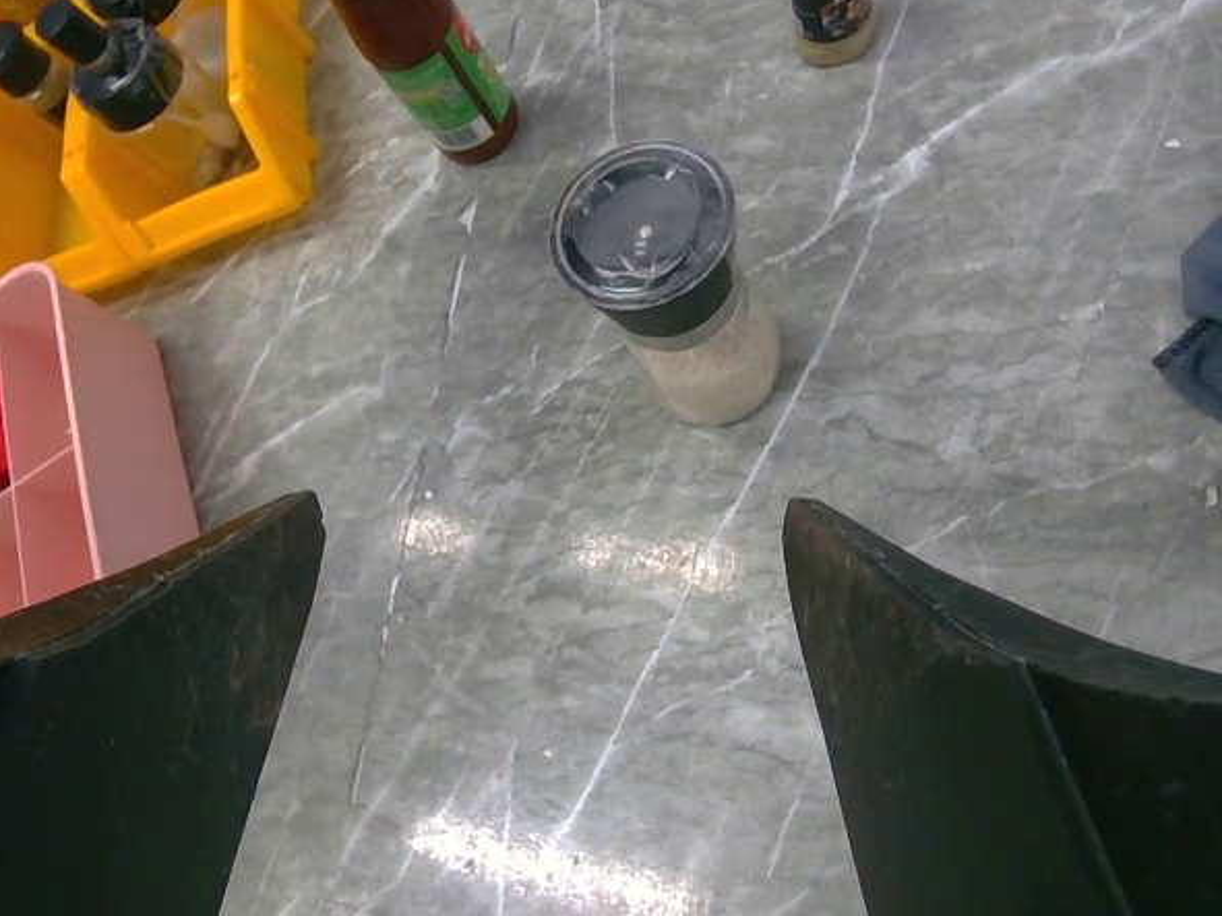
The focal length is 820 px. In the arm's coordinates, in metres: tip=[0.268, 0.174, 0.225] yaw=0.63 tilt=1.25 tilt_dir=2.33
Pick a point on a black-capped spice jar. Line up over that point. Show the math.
Black-capped spice jar: at (646, 222)
Going straight down, the gripper lands at: (757, 628)
Offset right in the picture ≈ -0.004 m
Offset up in the picture ≈ 0.114 m
Picture right, in the arm's axes = (cos(yaw), sin(yaw)) = (cos(0.63), sin(0.63)) = (0.808, 0.589)
Picture up, in the arm's axes = (-sin(yaw), cos(yaw)) = (-0.589, 0.808)
Move = offset right × picture right + offset up × picture up = -0.004 × (0.808, 0.589) + 0.114 × (-0.589, 0.808) = (-0.070, 0.090) m
Target = tip + move = (0.268, 0.174) + (-0.070, 0.090) = (0.198, 0.264) m
Length of the move = √((-0.070)² + 0.090²) = 0.114 m
Already lined up (within 0.02 m)? 0.114 ≥ 0.02, so no
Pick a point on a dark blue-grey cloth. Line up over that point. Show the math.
Dark blue-grey cloth: at (1192, 362)
Going straight down, the gripper lands at: (757, 628)
Offset right in the picture ≈ 0.172 m
Offset up in the picture ≈ 0.091 m
Picture right, in the arm's axes = (cos(yaw), sin(yaw)) = (cos(0.63), sin(0.63)) = (0.808, 0.589)
Picture up, in the arm's axes = (-sin(yaw), cos(yaw)) = (-0.589, 0.808)
Move = offset right × picture right + offset up × picture up = 0.172 × (0.808, 0.589) + 0.091 × (-0.589, 0.808) = (0.085, 0.175) m
Target = tip + move = (0.268, 0.174) + (0.085, 0.175) = (0.353, 0.349) m
Length of the move = √(0.085² + 0.175²) = 0.195 m
Already lined up (within 0.02 m)? 0.195 ≥ 0.02, so no
